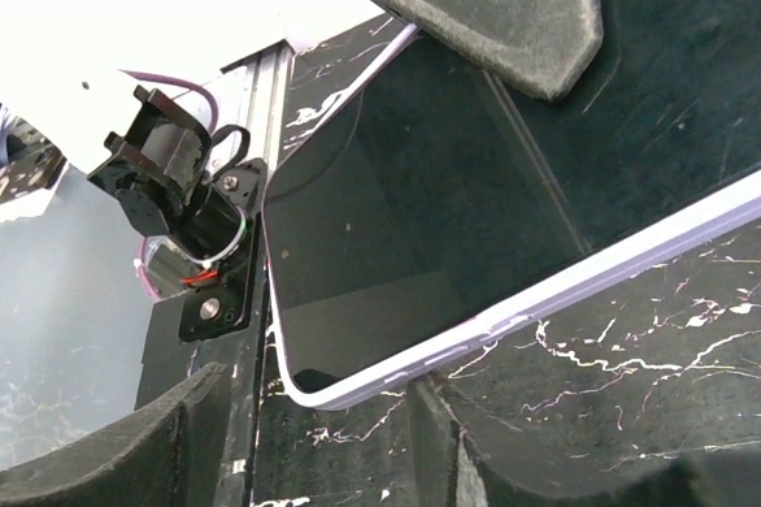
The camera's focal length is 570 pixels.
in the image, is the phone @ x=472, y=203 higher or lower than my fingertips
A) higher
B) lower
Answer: A
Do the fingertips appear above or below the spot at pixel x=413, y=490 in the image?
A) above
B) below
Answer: A
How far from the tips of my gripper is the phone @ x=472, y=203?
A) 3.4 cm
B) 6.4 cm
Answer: B
